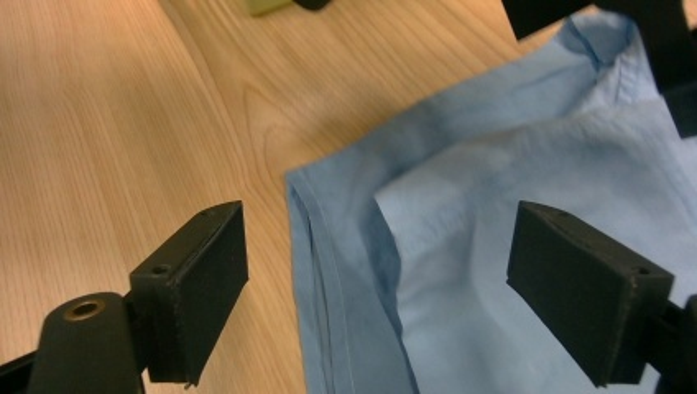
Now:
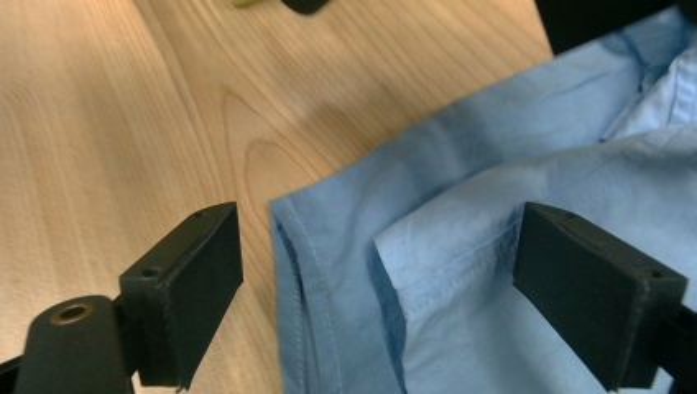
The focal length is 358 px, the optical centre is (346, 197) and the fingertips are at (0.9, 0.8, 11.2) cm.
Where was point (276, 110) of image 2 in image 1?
[289, 101]
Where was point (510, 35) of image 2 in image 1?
[486, 37]
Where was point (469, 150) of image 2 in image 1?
[447, 130]
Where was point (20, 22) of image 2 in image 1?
[71, 31]
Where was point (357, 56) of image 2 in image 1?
[355, 56]
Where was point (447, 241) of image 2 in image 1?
[437, 195]
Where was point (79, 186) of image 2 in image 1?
[128, 163]
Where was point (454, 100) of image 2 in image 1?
[437, 92]
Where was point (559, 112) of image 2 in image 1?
[525, 101]
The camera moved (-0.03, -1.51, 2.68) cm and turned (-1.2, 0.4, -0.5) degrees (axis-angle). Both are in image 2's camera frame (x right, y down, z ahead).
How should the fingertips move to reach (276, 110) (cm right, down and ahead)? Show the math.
In image 1: (289, 101)
Lens distortion: small
With the camera's turn undone = (289, 101) rotated by (1.2, -0.4, 0.5) degrees = (287, 92)
Disparity in y = 92 − 110 = -18 px
Pixels from centre = 92 − 197 = -105 px
Depth = (focal length × move down − pixels from centre × move ahead) ÷ disparity = (358 × (-1.51) − (-105) × 2.68) ÷ (-18) = (-540.58 − (-281.4)) ÷ (-18) = -259.18 ÷ (-18) = 14.4 cm
Right of the camera = (x − centre x) × depth ÷ focal length = (276 − 346) × 14.4 ÷ 358 = -2.8 cm
Down from the camera = (y − centre y) × depth ÷ focal length = (110 − 197) × 14.4 ÷ 358 = -3.5 cm
From the fingertips = (right, down, depth) − fingertips = (-2.8, -3.5, 14.4) − (0.9, 0.8, 11.2) = (-3.7, -4.3, 3.2) cm
Between the fingers? no
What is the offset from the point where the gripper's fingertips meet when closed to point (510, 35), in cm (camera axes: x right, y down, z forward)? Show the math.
In image 1: (486, 37)
Lens distortion: small
With the camera's turn undone = (486, 37) rotated by (1.2, -0.4, 0.5) degrees = (486, 30)
Disparity in x = 486 − 510 = -24 px
Pixels from centre = 486 − 346 = 140 px
Depth = (focal length × move right − pixels from centre × move ahead) ÷ disparity = (358 × (-0.03) − 140 × 2.68) ÷ (-24) = (-10.74 − 375.2) ÷ (-24) = -385.94 ÷ (-24) = 16.1 cm
Right of the camera = (x − centre x) × depth ÷ focal length = (510 − 346) × 16.1 ÷ 358 = 7.4 cm
Down from the camera = (y − centre y) × depth ÷ focal length = (35 − 197) × 16.1 ÷ 358 = -7.3 cm
From the fingertips = (right, down, depth) − fingertips = (7.4, -7.3, 16.1) − (0.9, 0.8, 11.2) = (6.5, -8.1, 4.9) cm
Between the fingers? no
